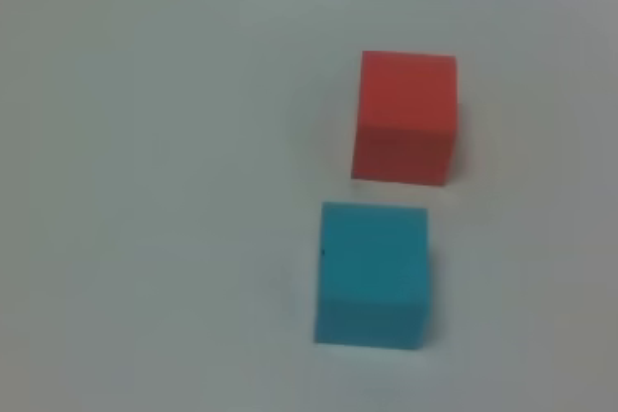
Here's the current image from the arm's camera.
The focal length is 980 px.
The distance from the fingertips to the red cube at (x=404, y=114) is 276 millimeters.
